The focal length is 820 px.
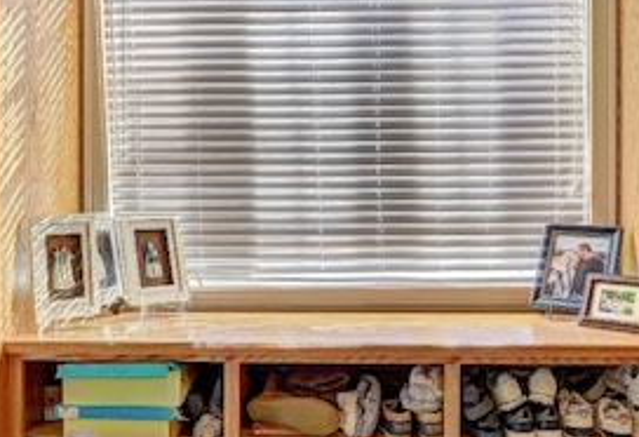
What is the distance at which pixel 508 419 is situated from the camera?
2.33m

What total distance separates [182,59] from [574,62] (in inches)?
51.6

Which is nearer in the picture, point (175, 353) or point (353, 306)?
point (175, 353)

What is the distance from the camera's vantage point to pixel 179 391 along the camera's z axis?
2332 millimetres

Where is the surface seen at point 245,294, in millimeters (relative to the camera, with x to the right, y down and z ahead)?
(-245, 254, 2796)

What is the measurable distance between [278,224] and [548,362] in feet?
3.30

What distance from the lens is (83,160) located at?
280cm

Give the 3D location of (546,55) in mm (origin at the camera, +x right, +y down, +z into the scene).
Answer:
(757, -545, 2688)

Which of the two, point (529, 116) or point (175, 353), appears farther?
point (529, 116)

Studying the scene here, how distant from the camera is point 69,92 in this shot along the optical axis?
2707 mm

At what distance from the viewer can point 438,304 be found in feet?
9.03

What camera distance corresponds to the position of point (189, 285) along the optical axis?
9.01 ft

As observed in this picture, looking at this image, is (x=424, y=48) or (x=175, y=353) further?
(x=424, y=48)

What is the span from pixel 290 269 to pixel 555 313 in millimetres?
880

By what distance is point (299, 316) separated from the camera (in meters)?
2.72

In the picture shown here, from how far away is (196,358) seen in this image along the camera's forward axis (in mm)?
2288

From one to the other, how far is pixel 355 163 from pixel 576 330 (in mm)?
889

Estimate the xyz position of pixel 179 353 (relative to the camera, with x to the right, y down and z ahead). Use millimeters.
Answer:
(-379, 366, 2287)

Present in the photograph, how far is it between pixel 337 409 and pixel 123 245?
33.5 inches

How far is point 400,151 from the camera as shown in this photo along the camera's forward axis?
274cm

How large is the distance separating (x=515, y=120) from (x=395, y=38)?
1.59 feet
